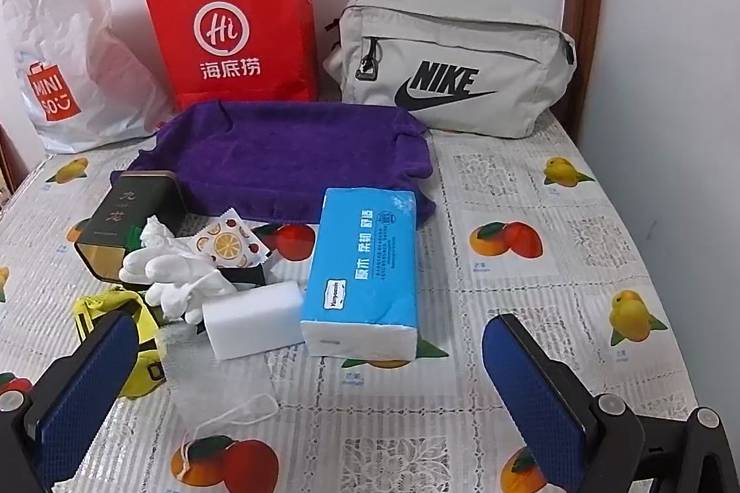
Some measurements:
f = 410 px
If you counted objects on each side of the photo's vertical midline, which side's count, right or left, would leave out the white sponge block at [256, 319]?
(A) left
(B) right
(B)
If the white drawstring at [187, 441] gets towed away from the middle of the image, which side goes first, left or right?
(A) right
(B) left
(B)
When the blue tissue pack is spotted before the yellow pouch during a straight side-to-side glance across the photo, toward which side, left or right, is the glance moving?
(A) left
(B) right
(A)
Should the camera pan right to bring the white sponge block at [256, 319] to the centre of the shot?
(A) no
(B) yes
(A)
Suppose the blue tissue pack slid a tiny bit left within the picture. Would its on-screen distance from the white drawstring grow?
(A) yes
(B) no
(B)
Mirror this picture across its vertical midline: is the yellow pouch now right or left of centre?
(A) left
(B) right
(B)
